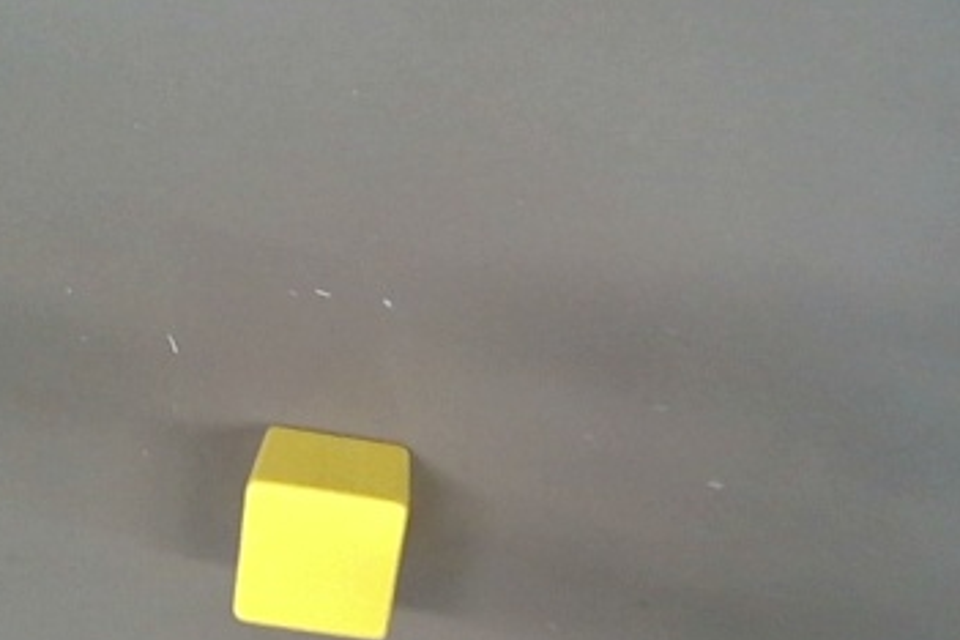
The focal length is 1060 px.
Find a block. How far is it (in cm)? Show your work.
Position in the image: (329, 496)
Endpoints: (307, 629), (337, 435)
Size in pixels = √((337 - 307)² + (629 - 435)²) = 196 px
Actual size ≈ 6.5 cm
Depth = focal length · actual size / size in pixels = 1060 · 6.5 / 196 = 35.2 cm
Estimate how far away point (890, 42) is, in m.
0.318
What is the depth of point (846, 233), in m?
0.339
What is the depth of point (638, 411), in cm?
36.1
